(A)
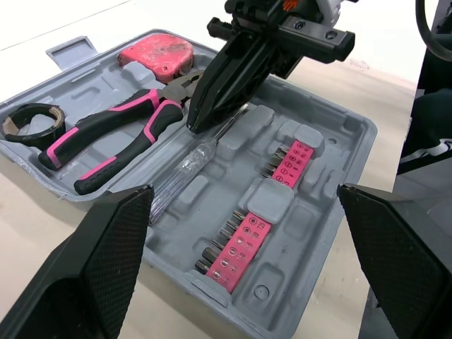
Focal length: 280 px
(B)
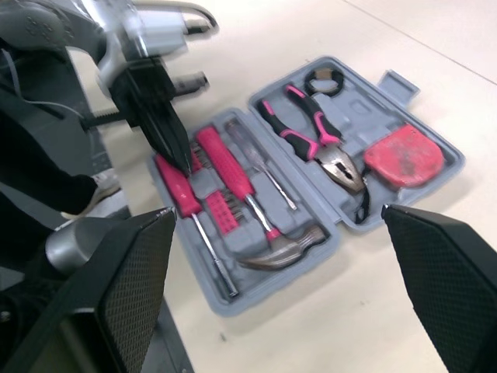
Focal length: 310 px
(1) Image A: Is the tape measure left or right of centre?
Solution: left
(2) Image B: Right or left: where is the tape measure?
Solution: right
